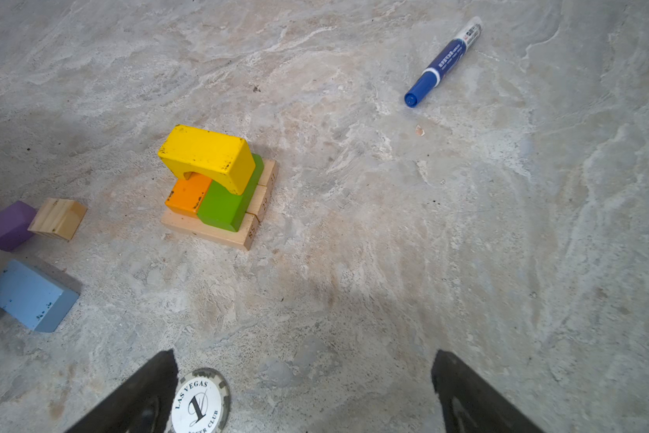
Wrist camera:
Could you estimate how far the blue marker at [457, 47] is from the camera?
around 26.2 cm
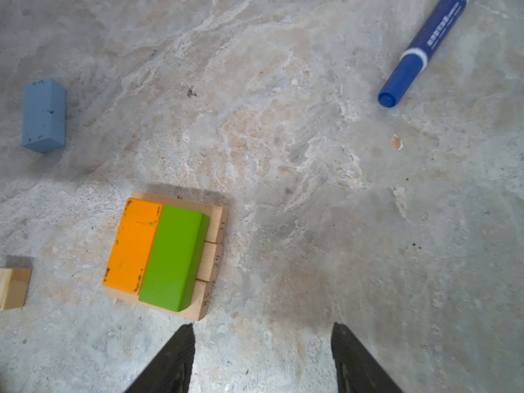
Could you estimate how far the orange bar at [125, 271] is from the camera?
around 14.8 cm
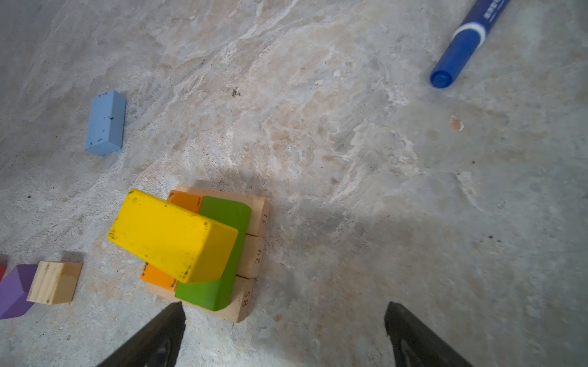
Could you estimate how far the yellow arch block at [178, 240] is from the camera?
around 9.8 cm
